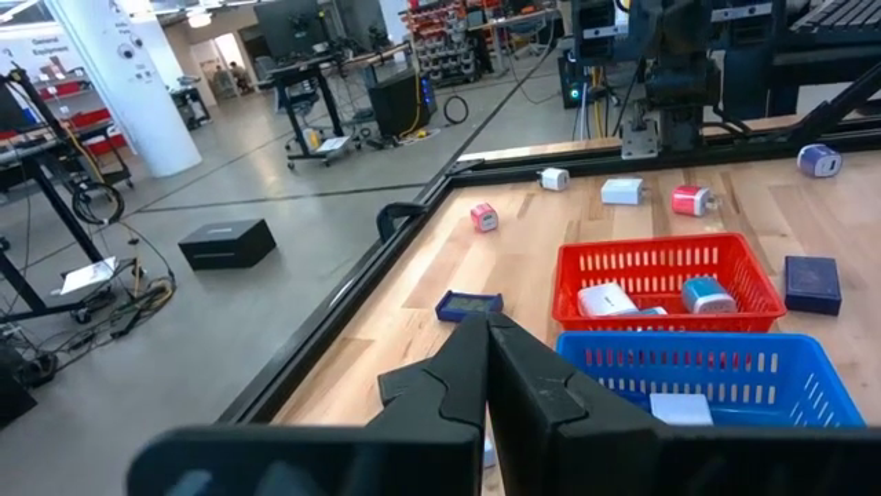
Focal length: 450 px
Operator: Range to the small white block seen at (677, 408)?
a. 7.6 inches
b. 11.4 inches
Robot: b
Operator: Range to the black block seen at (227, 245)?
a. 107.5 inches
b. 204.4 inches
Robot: a
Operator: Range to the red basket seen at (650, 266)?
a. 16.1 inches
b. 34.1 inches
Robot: a
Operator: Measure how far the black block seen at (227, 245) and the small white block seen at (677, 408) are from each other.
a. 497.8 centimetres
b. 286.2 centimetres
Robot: b
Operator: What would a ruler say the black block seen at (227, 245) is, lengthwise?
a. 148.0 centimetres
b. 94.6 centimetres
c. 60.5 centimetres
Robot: c
